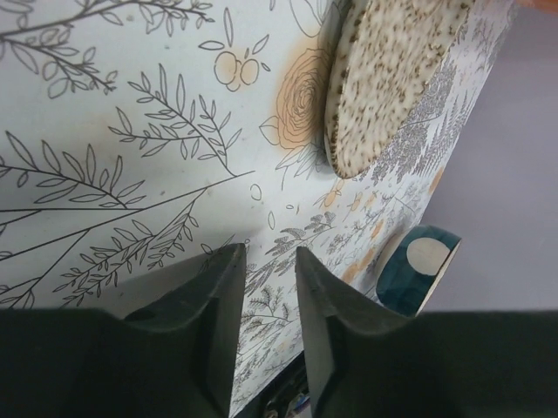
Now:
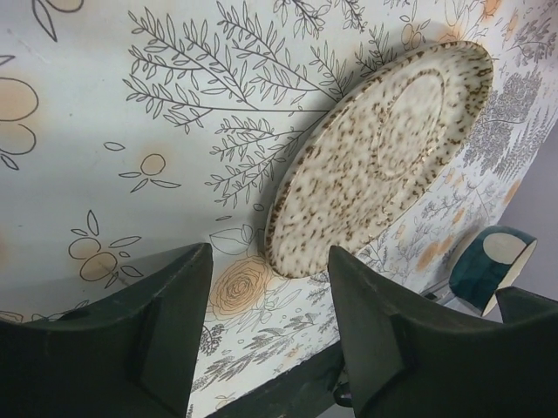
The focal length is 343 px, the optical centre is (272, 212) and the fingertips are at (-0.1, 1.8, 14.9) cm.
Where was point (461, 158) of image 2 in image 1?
[369, 179]
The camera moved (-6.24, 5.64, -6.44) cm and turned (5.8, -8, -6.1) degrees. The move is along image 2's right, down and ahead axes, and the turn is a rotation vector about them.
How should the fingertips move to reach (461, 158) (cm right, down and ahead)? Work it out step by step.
In image 1: (369, 179)
Lens distortion: small
Without the rotation = (369, 179) rotated by (-5.8, 8, 6.1) degrees = (424, 227)
Parallax in y = 227 - 158 = 69 px
Pixels from centre = 227 - 212 = 15 px
Depth = (focal length × move down - pixels from centre × move ahead) / parallax = (343 × 5.64 - 15 × (-6.44)) / 69 = (1934.52 - (-96.6)) / 69 = 2031.12 / 69 = 29.4 cm
Right of the camera ≈ 16.4 cm
Down from the camera ≈ -4.6 cm
Offset = (right, down, depth) - fingertips = (16.4, -4.6, 29.4) - (-0.1, 1.8, 14.9) = (16.5, -6.4, 14.5) cm
Is that point where the fingertips would close? no
